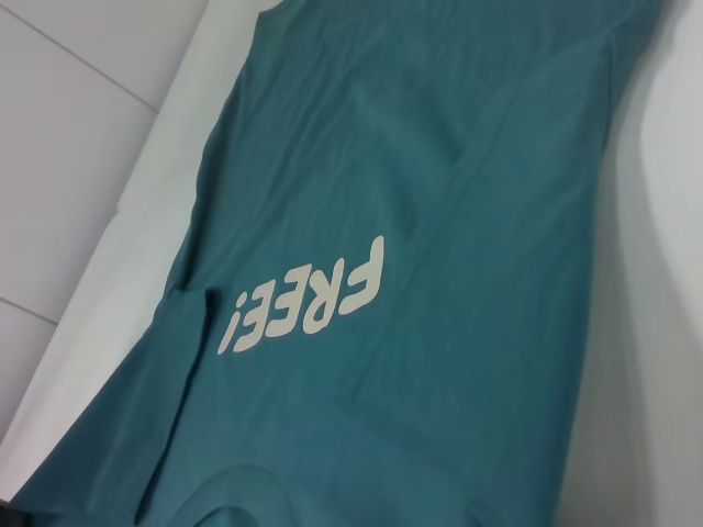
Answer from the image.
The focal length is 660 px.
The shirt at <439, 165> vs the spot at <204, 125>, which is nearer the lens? The shirt at <439, 165>.
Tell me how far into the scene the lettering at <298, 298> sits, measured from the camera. 43.9 cm.
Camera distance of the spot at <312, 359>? 38.9 cm.
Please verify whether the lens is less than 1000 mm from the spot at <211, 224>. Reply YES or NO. YES.
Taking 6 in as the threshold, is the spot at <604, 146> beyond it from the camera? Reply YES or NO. YES.
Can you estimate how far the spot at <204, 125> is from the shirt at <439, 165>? 54.2 cm.
